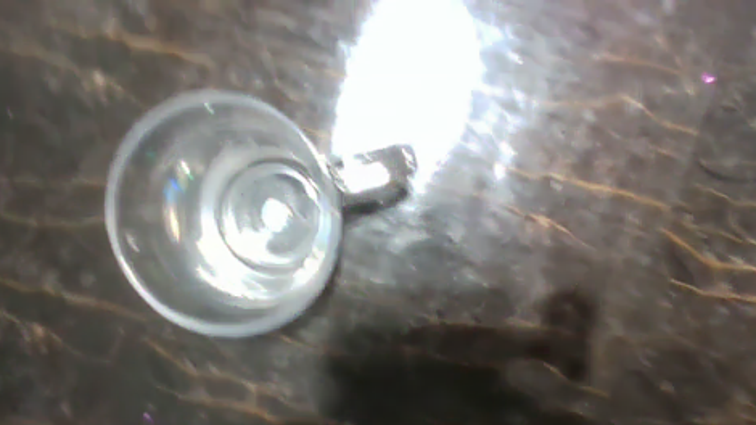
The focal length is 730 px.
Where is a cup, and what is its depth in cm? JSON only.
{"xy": [227, 200], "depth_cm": 40.7}
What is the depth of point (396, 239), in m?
0.407
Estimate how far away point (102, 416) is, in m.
0.432
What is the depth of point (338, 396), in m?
0.419
